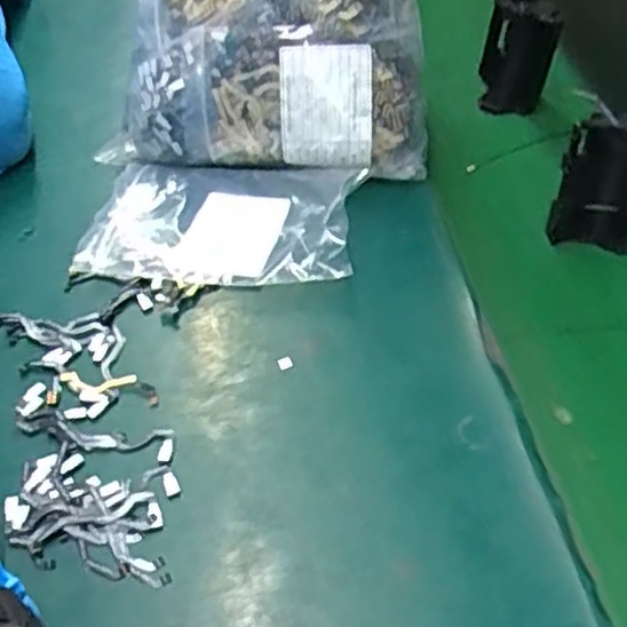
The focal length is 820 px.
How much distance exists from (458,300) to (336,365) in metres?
0.070

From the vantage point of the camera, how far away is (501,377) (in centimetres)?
37.6

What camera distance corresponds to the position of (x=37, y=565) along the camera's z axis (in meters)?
0.322

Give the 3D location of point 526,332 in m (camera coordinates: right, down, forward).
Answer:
(0.102, 0.009, 0.398)

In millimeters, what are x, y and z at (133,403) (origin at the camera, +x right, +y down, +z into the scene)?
(-84, 42, 375)

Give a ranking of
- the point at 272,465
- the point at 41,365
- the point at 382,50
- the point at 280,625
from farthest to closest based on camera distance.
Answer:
1. the point at 382,50
2. the point at 41,365
3. the point at 272,465
4. the point at 280,625

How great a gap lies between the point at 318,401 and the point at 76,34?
1.251 feet

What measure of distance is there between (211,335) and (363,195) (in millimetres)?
119

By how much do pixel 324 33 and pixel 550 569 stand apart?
280mm

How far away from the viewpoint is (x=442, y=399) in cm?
37.0

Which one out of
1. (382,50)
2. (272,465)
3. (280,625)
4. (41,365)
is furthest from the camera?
(382,50)

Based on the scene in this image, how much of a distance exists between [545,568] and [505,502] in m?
0.031

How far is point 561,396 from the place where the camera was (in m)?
0.377

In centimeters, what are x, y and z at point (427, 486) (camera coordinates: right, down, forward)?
(4.8, 7.3, 34.4)

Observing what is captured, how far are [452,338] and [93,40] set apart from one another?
37.2 centimetres

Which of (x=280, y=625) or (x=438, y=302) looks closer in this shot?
(x=280, y=625)

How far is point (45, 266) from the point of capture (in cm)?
43.4

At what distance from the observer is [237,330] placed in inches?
15.97

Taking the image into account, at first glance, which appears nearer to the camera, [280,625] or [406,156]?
[280,625]

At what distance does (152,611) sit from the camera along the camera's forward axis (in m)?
0.308

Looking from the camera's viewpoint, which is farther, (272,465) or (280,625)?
(272,465)

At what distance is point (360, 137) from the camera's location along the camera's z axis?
17.73 inches

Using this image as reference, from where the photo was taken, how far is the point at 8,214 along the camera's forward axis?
0.475 meters
